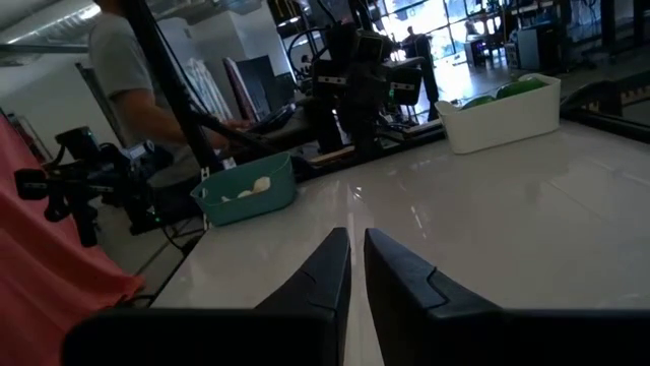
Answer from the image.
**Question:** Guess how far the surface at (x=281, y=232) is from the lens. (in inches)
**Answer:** 22.1 in

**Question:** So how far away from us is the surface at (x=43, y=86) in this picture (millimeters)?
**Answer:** 3604 mm

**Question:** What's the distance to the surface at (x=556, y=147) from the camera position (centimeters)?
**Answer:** 50.6 cm

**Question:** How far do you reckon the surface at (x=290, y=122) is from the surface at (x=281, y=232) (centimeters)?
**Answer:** 74.5 cm

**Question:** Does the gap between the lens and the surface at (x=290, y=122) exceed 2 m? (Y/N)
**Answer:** N

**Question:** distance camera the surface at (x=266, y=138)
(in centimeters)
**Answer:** 111.3 cm

